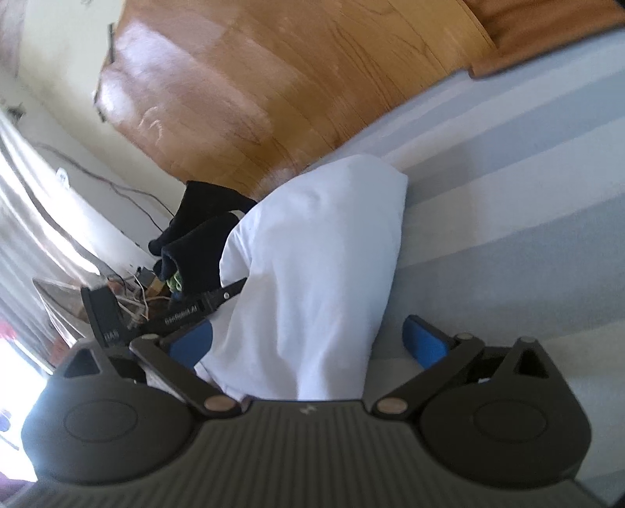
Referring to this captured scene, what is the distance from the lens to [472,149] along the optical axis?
18.9 centimetres

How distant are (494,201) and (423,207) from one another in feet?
0.19

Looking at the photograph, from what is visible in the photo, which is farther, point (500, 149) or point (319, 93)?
point (319, 93)

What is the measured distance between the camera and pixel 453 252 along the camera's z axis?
0.503 feet

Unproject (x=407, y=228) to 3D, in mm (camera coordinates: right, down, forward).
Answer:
(69, -22, 199)

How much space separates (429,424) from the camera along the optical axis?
49 mm

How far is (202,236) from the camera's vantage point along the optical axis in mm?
431

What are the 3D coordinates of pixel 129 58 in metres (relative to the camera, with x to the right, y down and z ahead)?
(-0.386, -0.427, 0.421)

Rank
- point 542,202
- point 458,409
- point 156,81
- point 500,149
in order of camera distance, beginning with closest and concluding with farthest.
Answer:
point 458,409, point 542,202, point 500,149, point 156,81

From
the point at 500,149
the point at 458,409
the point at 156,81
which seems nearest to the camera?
the point at 458,409

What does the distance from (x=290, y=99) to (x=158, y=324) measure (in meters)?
0.39

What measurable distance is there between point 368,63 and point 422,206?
0.28 m

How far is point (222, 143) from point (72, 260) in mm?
839

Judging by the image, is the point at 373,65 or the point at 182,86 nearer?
the point at 373,65

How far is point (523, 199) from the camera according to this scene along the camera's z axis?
130 millimetres

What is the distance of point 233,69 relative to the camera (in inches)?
16.16

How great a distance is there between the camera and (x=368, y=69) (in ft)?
1.14

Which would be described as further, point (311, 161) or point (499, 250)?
point (311, 161)

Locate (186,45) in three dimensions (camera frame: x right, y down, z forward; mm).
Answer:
(-225, -389, 390)

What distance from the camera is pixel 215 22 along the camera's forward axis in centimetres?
34.7

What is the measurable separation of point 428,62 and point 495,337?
0.37 meters

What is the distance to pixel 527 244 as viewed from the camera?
0.12 meters

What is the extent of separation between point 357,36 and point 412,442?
1.408ft
